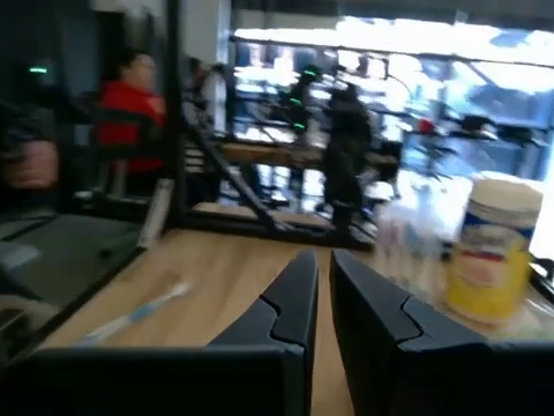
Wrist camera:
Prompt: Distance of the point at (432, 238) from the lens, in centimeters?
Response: 38.8 cm.

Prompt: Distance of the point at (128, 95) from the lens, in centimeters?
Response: 207.5 cm.

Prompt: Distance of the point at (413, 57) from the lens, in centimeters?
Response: 396.2 cm.

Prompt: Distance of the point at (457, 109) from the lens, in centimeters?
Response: 401.4 cm.

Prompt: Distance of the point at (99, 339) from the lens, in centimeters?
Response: 46.4 cm.

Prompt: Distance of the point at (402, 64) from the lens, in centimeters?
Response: 400.3 cm.

